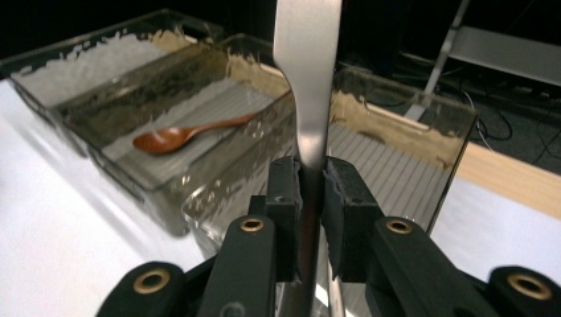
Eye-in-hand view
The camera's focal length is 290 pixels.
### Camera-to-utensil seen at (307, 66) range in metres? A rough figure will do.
Approx. 0.08 m.

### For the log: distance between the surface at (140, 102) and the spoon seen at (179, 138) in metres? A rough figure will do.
Approx. 0.08 m.

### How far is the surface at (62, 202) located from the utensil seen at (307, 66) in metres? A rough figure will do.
Approx. 0.34 m.

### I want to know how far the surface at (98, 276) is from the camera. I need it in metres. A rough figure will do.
Approx. 0.25 m.

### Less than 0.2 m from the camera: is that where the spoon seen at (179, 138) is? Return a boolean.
False

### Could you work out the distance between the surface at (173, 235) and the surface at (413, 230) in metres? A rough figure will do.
Approx. 0.26 m.

